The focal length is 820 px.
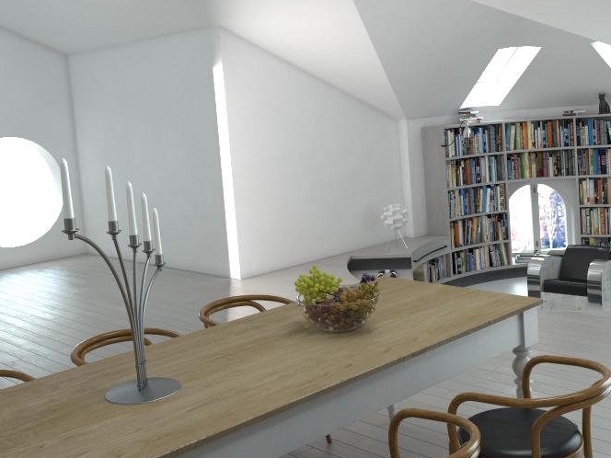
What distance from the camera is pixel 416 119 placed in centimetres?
1007

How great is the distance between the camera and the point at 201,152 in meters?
8.74

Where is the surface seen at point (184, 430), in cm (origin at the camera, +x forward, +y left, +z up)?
(258, 37, -62)

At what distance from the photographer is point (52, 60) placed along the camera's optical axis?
10.5 metres

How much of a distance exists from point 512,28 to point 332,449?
6029mm

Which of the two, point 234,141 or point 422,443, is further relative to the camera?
point 234,141

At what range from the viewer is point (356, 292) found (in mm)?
3383

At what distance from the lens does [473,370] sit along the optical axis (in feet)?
17.2

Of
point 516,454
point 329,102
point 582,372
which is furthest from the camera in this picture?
point 329,102

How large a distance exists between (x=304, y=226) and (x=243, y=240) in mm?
847

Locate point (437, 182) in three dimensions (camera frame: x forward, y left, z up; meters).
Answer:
(10.08, -1.65, 0.58)

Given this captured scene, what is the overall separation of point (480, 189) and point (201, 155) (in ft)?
12.2

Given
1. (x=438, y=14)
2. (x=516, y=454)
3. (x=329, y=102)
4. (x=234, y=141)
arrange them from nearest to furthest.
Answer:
1. (x=516, y=454)
2. (x=438, y=14)
3. (x=234, y=141)
4. (x=329, y=102)

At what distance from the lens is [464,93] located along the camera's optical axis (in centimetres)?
994

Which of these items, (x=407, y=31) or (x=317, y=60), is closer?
(x=407, y=31)

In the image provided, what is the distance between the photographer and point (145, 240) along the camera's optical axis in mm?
3078

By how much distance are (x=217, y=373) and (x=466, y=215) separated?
7563 millimetres

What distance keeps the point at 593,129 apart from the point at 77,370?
8.45 meters

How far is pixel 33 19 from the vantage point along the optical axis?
31.0ft

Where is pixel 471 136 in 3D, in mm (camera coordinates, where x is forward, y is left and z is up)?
(9672, -1997, 1110)

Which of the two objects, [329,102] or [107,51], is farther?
[107,51]

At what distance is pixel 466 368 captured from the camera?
3.44 metres

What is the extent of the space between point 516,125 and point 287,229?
3499 mm
